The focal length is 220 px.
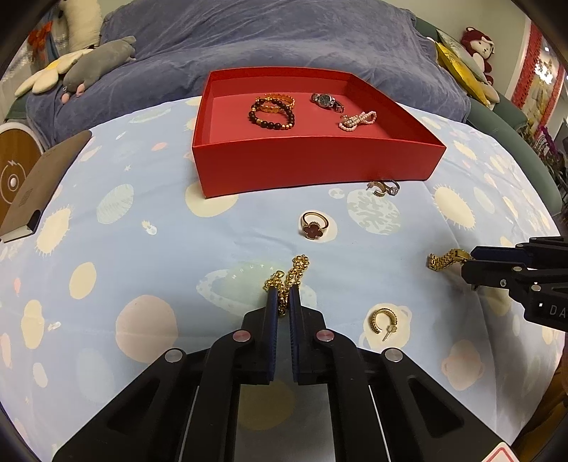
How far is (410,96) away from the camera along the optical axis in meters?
0.704

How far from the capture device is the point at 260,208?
0.550 ft

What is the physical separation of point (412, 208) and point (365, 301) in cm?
11.2

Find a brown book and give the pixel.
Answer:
(42, 185)

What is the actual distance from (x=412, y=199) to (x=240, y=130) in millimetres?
201

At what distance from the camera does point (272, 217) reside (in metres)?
0.164

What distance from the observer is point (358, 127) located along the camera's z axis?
25.9 cm

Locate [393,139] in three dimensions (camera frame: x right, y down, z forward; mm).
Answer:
(90, -83, 155)

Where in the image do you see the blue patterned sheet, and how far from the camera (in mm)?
[142,249], 140 mm

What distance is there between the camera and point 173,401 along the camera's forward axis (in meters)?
0.044

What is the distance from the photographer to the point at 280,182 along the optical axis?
17.4 centimetres

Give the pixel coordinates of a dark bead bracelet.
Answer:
(271, 116)

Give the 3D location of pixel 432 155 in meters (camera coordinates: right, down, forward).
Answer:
(0.152, -0.086, 0.178)

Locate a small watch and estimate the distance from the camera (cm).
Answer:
(326, 100), 27.9 cm

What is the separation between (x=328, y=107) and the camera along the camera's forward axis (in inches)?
11.31

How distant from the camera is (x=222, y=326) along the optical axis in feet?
0.386

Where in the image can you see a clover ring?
[314, 226]

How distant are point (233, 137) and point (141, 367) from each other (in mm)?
230

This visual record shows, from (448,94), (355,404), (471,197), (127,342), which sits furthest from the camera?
(448,94)

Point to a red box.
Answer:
(312,164)

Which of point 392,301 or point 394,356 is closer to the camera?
point 394,356

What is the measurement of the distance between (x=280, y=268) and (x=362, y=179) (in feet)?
0.385

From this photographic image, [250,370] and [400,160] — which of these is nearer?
[250,370]
